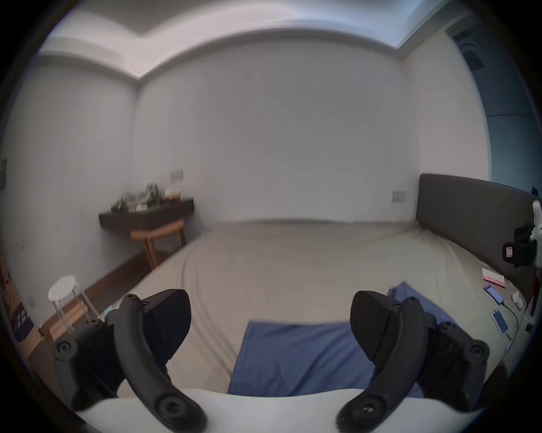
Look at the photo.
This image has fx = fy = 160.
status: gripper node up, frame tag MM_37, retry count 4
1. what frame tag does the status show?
MM_37
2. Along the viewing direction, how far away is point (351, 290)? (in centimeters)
Maybe 53.4cm.
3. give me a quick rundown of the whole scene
Fisheye view of a plain bedroom with pale walls, with black gripper fingers in the foreground. A large beige-covered bed fills the middle, with blue cloth on it and a grey headboard on the right. On the left there's a dark wall-mounted shelf with clutter on top, a wooden seat below it and a white stool.
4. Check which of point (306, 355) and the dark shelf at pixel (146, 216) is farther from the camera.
the dark shelf at pixel (146, 216)
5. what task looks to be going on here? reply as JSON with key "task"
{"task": "handling or folding a piece of cloth on a bed"}
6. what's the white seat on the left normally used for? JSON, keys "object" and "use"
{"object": "stool", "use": "sitting on"}
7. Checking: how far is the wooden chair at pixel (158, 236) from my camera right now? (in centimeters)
It's roughly 89.1cm from the lens.
